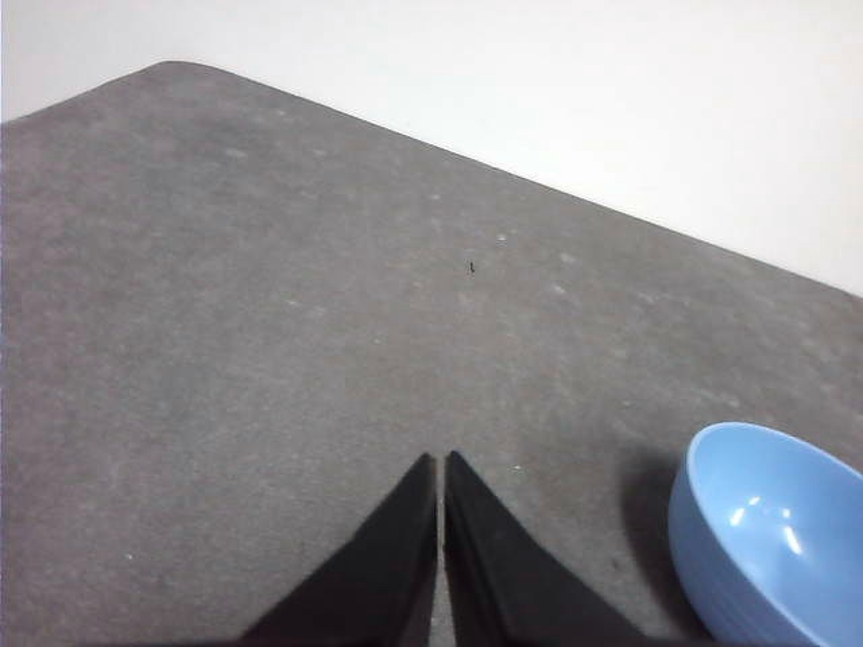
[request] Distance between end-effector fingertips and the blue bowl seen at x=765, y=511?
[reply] Roughly 26.4 cm.
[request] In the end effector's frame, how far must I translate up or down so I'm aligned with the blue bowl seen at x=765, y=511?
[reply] 13.1 cm down.
